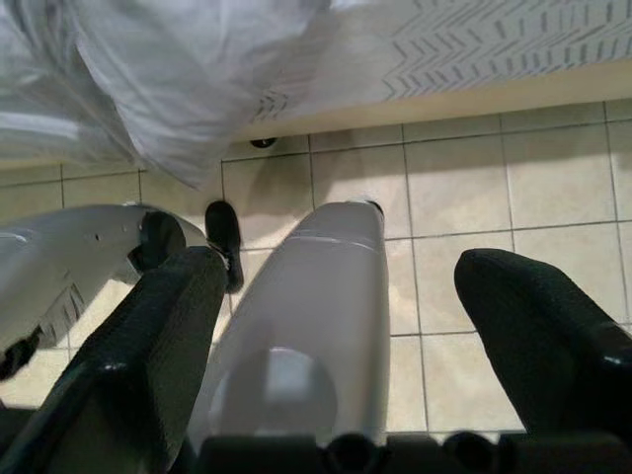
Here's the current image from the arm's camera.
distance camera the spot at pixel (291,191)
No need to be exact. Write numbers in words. Seventy-three centimetres
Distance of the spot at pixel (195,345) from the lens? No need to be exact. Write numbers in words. Eight centimetres
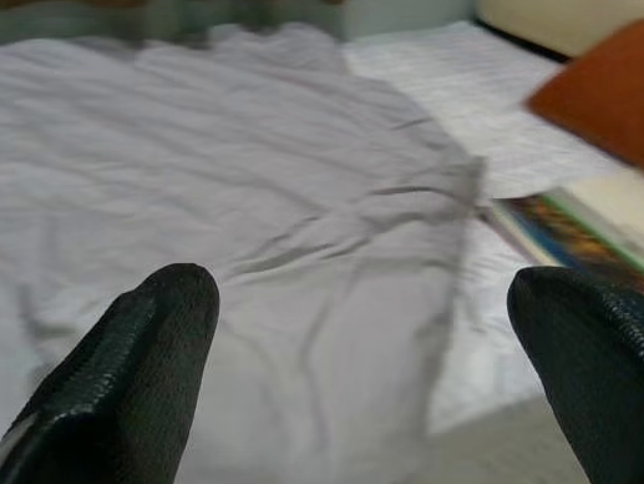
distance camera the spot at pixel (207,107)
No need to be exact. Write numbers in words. Eighty-one centimetres
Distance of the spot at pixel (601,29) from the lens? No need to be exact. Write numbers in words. Ninety-one centimetres
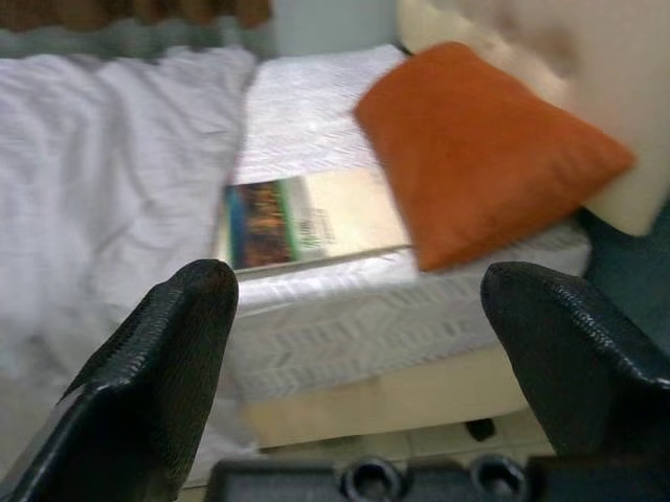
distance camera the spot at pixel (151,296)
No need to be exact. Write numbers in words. Eight centimetres
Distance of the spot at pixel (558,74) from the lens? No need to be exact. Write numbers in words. Fifty-five centimetres
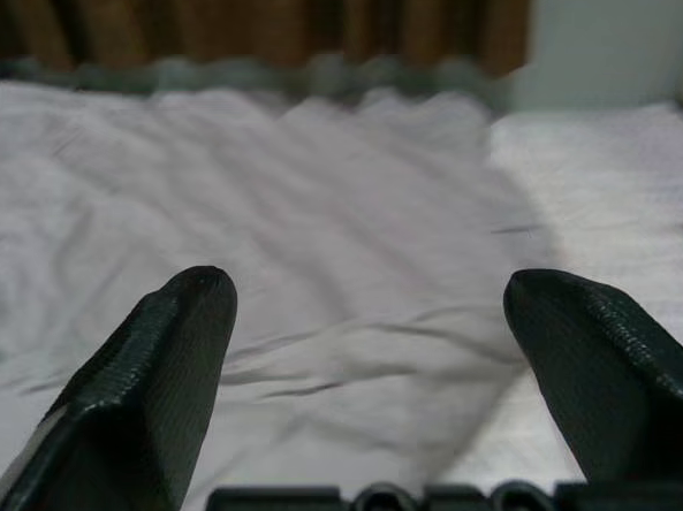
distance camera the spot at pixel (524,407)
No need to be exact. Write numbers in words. Forty-one centimetres
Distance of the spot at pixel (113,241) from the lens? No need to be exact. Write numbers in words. Sixty-one centimetres
